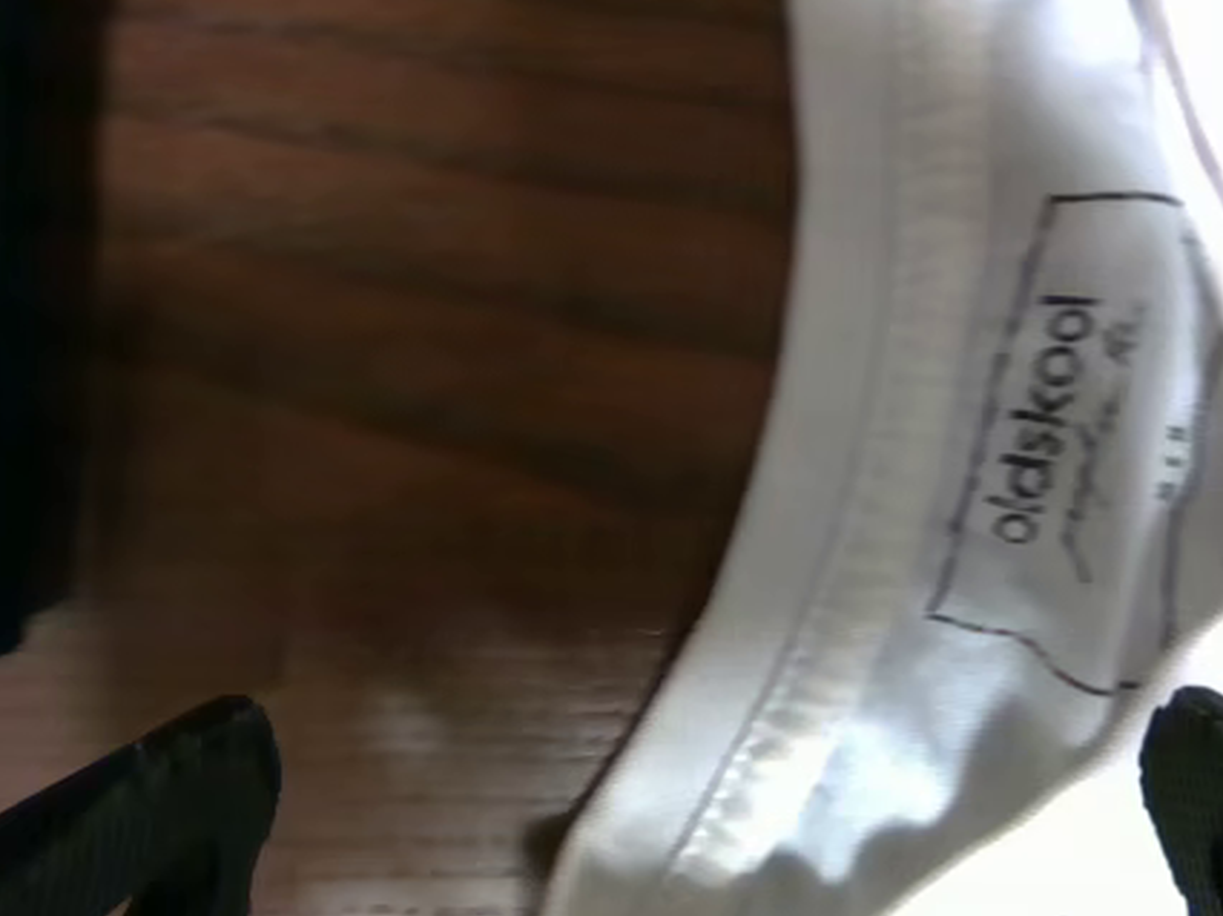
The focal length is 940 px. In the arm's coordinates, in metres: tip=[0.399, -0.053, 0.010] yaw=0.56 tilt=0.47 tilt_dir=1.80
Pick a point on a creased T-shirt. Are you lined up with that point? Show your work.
Creased T-shirt: at (1009, 515)
Spot straight below the gripper: (679, 681)
Offset right in the picture: about 0.042 m
Offset up in the picture: about 0.020 m
Picture right, in the arm's axes = (cos(yaw), sin(yaw)) = (cos(0.56), sin(0.56)) = (0.847, 0.531)
Picture up, in the arm's axes = (-sin(yaw), cos(yaw)) = (-0.531, 0.847)
Move = offset right * picture right + offset up * picture up = 0.042 * (0.847, 0.531) + 0.020 * (-0.531, 0.847) = (0.025, 0.039) m
Goal = tip + move = (0.399, -0.053) + (0.025, 0.039) = (0.424, -0.014) m
Distance to move = sqrt(0.025^2 + 0.039^2) = 0.046 m
Lined up (within 0.02 m)? 0.046 >= 0.02, so no
